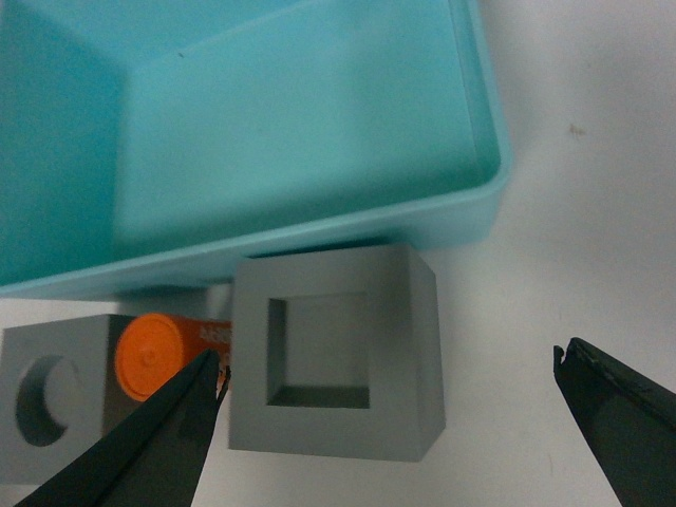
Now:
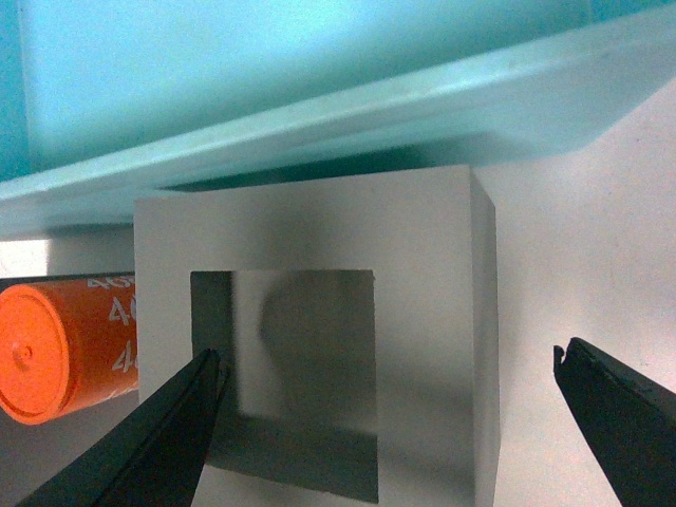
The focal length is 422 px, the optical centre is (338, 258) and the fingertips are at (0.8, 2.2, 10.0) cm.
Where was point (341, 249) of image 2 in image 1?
[348, 283]
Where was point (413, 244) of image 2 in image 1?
[381, 278]
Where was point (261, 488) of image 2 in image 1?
[304, 415]
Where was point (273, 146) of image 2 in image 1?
[320, 234]
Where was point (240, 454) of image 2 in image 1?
[288, 401]
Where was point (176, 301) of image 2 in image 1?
[259, 315]
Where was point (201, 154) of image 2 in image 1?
[285, 237]
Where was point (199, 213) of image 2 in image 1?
[273, 267]
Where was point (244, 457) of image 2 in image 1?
[291, 402]
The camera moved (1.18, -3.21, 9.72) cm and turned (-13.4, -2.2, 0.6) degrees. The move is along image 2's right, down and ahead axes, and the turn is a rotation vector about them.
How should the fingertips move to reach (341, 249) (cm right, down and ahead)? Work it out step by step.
In image 1: (348, 283)
Lens distortion: small
Without the rotation = (348, 283) rotated by (13.4, 2.2, -0.6) degrees = (364, 183)
Disparity in y = 183 - 249 = -66 px
Pixels from centre = 183 - 258 = -75 px
Depth = (focal length × move down - pixels from centre × move ahead) / disparity = (422 × (-3.21) - (-75) × 9.72) / (-66) = (-1354.62 - (-729)) / (-66) = -625.62 / (-66) = 9.5 cm
Right of the camera = (x - centre x) × depth / focal length = (341 - 338) × 9.5 / 422 = 0.1 cm
Down from the camera = (y - centre y) × depth / focal length = (249 - 258) × 9.5 / 422 = -0.2 cm
Offset = (right, down, depth) - fingertips = (0.1, -0.2, 9.5) - (0.8, 2.2, 10.0) = (-0.7, -2.4, -0.5) cm
Would the fingertips close on that exact spot? no
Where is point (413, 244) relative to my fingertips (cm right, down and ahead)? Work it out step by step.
In image 1: (381, 278)
Lens distortion: small
Without the rotation = (381, 278) rotated by (13.4, 2.2, -0.6) degrees = (398, 178)
Disparity in y = 178 - 244 = -66 px
Pixels from centre = 178 - 258 = -80 px
Depth = (focal length × move down - pixels from centre × move ahead) / disparity = (422 × (-3.21) - (-80) × 9.72) / (-66) = (-1354.62 - (-777.6)) / (-66) = -577.02 / (-66) = 8.7 cm
Right of the camera = (x - centre x) × depth / focal length = (413 - 338) × 8.7 / 422 = 1.5 cm
Down from the camera = (y - centre y) × depth / focal length = (244 - 258) × 8.7 / 422 = -0.3 cm
Offset = (right, down, depth) - fingertips = (1.5, -0.3, 8.7) - (0.8, 2.2, 10.0) = (0.7, -2.5, -1.3) cm
Would the fingertips close on that exact spot? no
